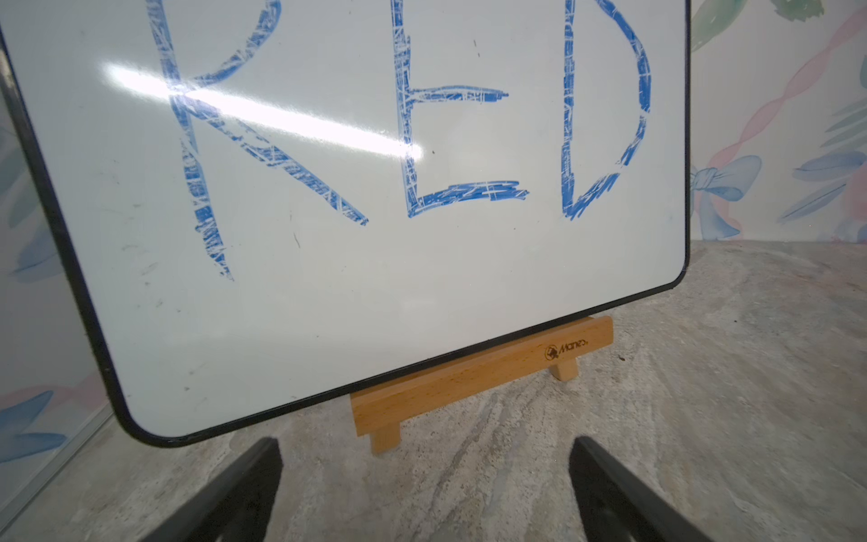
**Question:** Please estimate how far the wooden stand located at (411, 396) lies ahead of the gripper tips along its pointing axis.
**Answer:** 67 mm

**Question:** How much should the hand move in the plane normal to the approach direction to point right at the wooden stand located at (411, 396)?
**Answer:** 9 mm left, then 52 mm down

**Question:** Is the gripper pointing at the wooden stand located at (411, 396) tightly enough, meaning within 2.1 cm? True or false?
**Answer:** False

